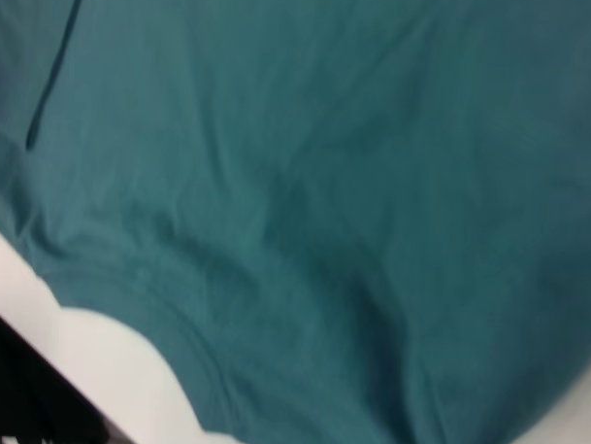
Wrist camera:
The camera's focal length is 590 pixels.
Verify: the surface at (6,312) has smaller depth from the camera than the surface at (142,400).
Nope
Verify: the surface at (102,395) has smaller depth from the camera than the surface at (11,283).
Yep
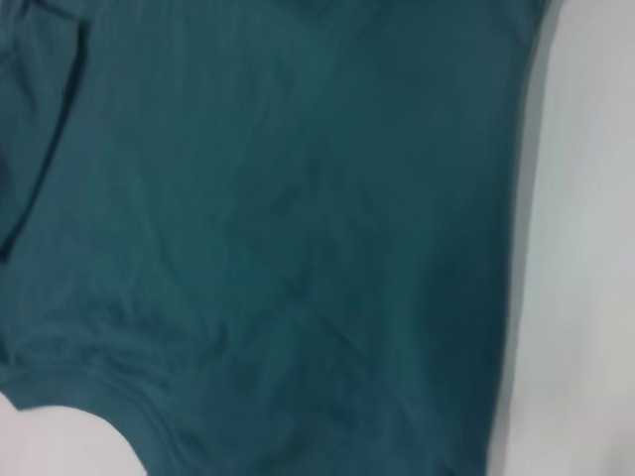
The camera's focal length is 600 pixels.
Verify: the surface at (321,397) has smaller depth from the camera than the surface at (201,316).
Yep
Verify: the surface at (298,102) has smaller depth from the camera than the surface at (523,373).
Nope
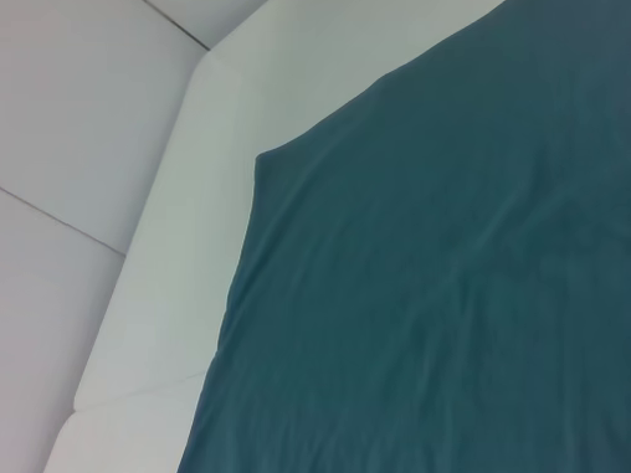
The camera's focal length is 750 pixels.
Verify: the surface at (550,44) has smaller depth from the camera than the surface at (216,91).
Yep
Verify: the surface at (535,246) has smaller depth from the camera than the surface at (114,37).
Yep
